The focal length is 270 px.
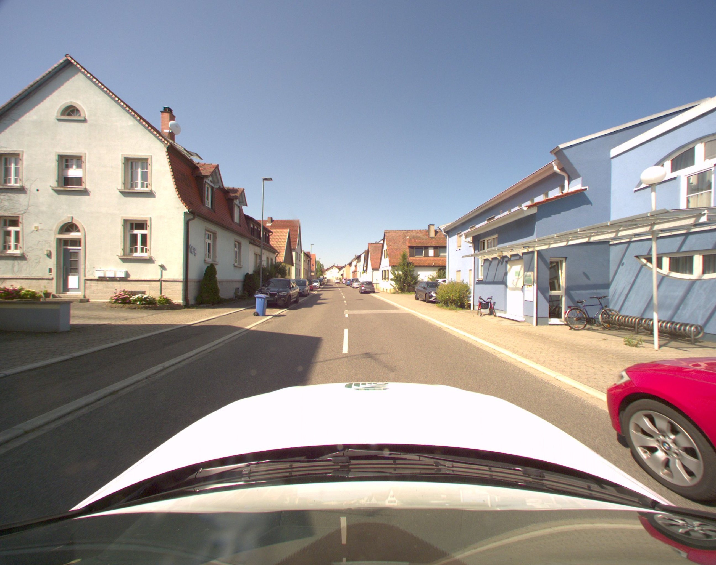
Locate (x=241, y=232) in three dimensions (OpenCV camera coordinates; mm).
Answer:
(-8688, -3414, 19174)

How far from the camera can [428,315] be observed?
1165 centimetres

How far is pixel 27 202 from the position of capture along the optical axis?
39.9ft

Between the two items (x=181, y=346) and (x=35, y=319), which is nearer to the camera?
(x=181, y=346)

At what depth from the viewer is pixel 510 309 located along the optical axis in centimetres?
1064

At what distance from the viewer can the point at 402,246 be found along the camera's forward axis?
32.2 meters

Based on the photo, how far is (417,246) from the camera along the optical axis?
3102 cm

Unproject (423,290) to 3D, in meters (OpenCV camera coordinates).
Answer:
(4.20, 0.69, 18.56)

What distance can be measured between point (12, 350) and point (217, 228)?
11694mm

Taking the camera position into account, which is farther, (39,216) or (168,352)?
(39,216)

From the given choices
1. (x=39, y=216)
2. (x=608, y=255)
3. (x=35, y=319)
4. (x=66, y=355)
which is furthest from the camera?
(x=39, y=216)

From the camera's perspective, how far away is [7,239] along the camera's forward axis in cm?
1250

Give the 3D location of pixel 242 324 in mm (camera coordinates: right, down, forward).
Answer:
(-4280, 1520, 9550)

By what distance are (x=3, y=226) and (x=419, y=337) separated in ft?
63.0

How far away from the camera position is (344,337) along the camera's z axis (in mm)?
7426

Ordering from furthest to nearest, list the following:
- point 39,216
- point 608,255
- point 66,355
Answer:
1. point 39,216
2. point 608,255
3. point 66,355

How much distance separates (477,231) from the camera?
40.2 ft

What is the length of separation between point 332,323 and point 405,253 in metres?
21.5

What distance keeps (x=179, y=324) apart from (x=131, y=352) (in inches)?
134

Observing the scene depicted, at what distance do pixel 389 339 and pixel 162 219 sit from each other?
39.7 feet

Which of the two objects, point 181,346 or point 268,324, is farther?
point 268,324

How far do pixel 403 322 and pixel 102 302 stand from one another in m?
13.6

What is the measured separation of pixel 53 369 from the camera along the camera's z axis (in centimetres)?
447
